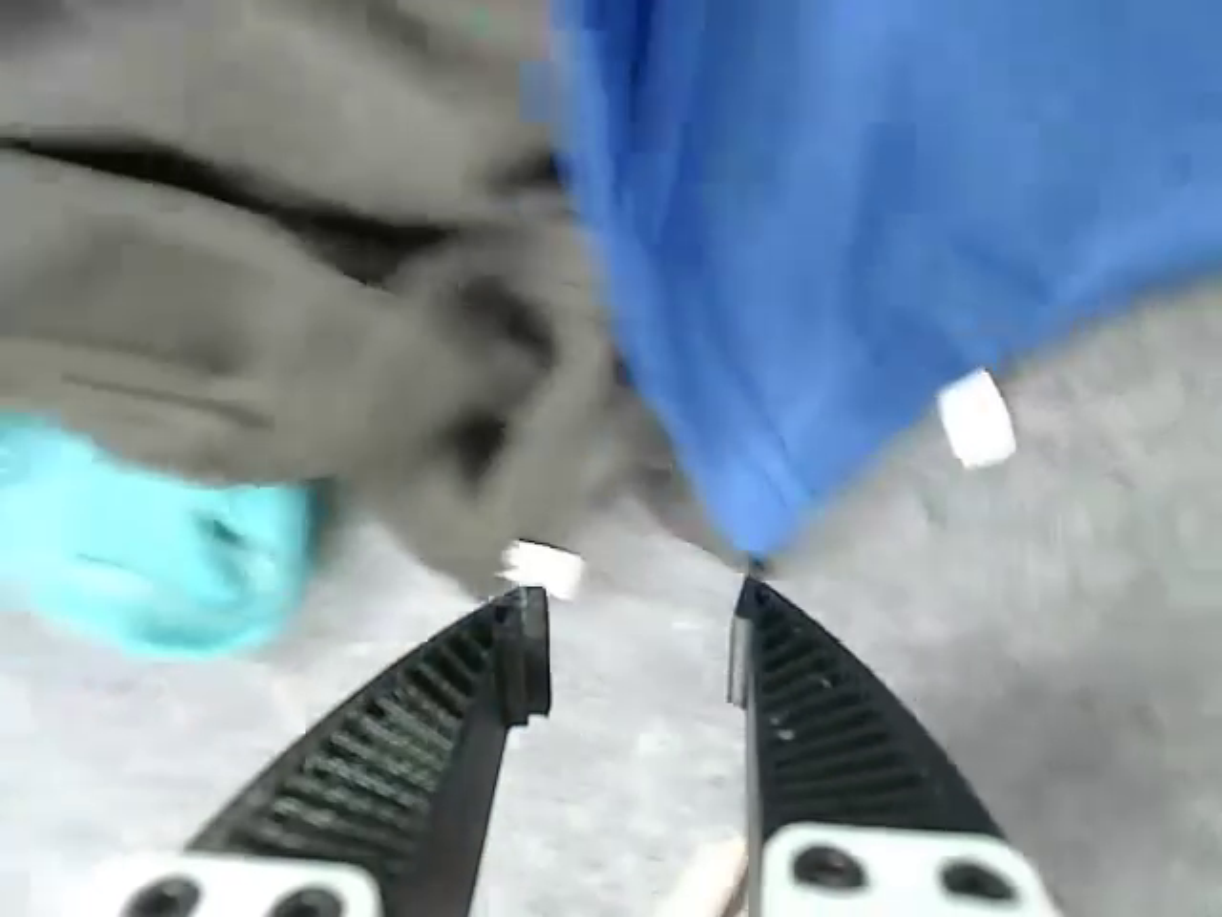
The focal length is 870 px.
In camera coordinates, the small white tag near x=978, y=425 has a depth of 7.8 inches.
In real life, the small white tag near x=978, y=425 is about 0.8 inches long.
